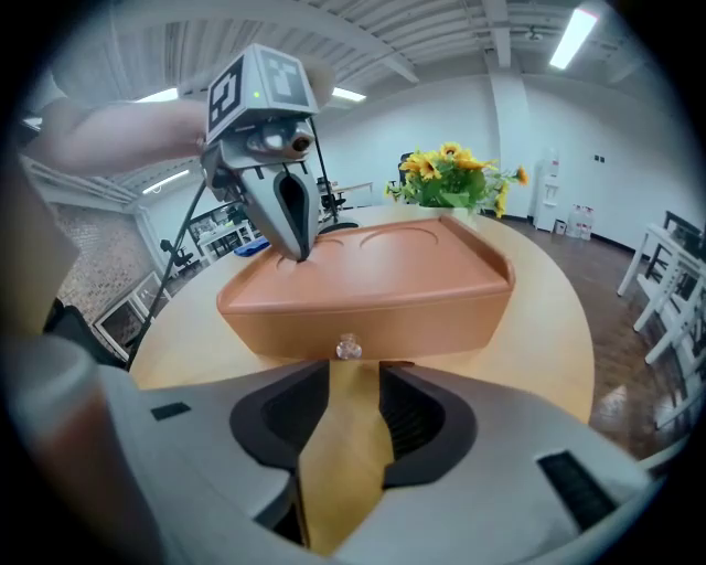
### What's the z-distance of point (244, 345) from the camera?
Approximately 7.1 in.

### Let me know the depth of point (363, 323).
Approximately 4.4 in.

### Length of the straight line joining point (394, 341) and point (244, 345)?
Approximately 7.1 in.

